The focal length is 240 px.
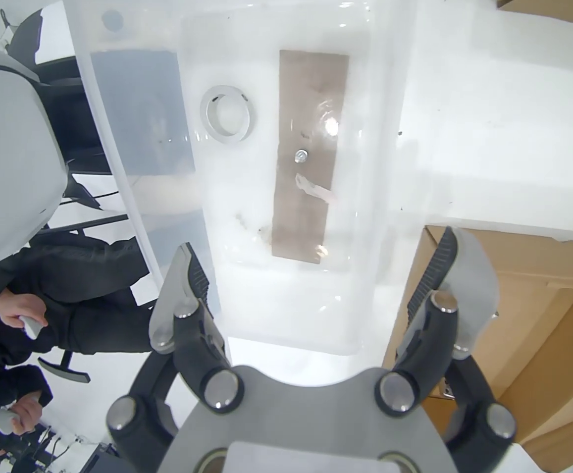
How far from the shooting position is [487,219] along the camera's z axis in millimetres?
218

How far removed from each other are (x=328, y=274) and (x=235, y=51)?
10.01 inches

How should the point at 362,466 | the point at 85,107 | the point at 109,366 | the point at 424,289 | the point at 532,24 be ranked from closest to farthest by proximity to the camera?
the point at 362,466 < the point at 424,289 < the point at 532,24 < the point at 85,107 < the point at 109,366

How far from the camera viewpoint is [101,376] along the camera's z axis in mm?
2455

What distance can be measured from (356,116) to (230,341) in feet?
1.305

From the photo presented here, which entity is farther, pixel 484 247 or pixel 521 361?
pixel 521 361

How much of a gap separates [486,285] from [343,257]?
0.677 ft

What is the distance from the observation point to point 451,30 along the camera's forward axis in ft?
0.513

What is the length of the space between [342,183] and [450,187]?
0.338 ft

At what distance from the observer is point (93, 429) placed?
146.41 inches

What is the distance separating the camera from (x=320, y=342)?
373mm

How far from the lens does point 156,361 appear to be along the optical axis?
8.3cm

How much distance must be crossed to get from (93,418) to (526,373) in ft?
16.458

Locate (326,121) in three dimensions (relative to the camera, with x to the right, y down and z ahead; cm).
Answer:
(4.0, -10.6, 21.2)

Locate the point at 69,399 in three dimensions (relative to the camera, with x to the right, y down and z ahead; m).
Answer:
(-2.944, 2.206, 3.174)

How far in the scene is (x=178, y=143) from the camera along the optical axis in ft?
0.832

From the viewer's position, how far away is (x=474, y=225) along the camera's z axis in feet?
0.737

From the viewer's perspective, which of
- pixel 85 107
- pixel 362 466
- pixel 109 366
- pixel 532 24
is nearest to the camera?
pixel 362 466

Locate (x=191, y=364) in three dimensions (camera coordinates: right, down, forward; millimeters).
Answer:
(-27, 37, 71)

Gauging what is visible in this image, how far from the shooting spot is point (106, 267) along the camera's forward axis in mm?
809

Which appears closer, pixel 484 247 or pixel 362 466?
pixel 362 466

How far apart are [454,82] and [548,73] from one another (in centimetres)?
7.3

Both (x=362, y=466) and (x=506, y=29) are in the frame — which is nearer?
(x=362, y=466)
